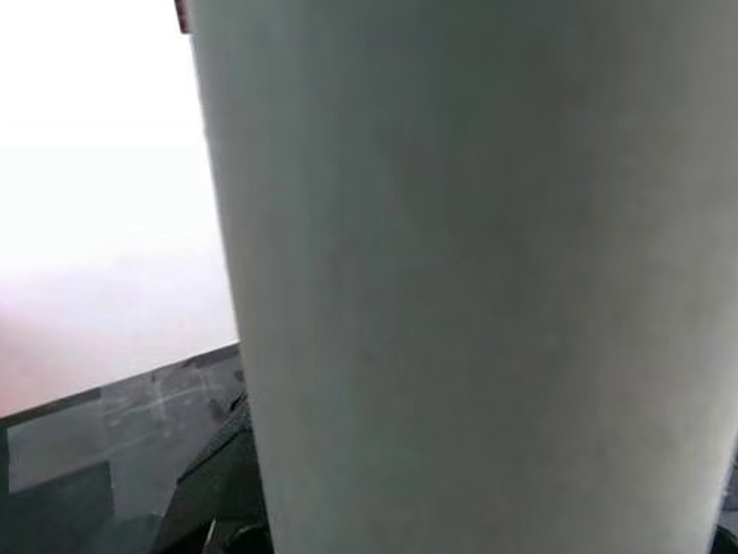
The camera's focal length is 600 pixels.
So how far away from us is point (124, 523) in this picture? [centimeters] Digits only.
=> 27.5
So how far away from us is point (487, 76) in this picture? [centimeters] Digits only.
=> 3.8
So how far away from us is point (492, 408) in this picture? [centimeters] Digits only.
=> 4.7
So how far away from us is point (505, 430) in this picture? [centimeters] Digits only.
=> 4.8
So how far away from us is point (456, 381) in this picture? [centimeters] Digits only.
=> 4.6
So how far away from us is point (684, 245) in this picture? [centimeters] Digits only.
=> 4.2
